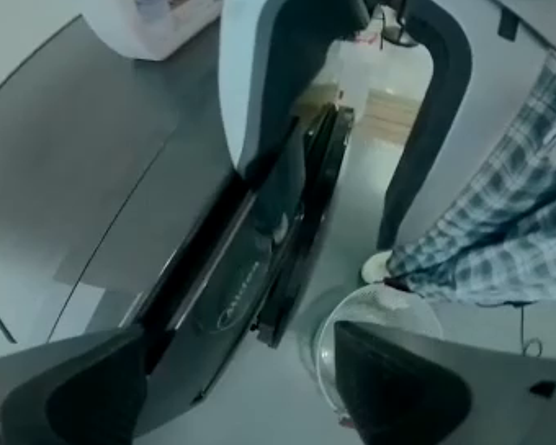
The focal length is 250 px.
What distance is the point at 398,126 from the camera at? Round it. 123 cm
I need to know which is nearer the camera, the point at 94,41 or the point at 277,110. the point at 277,110
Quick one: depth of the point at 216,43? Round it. 18 cm
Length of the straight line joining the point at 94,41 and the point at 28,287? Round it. 30 cm
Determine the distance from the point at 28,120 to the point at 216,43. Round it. 21 cm
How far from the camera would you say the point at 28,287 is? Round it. 10 cm
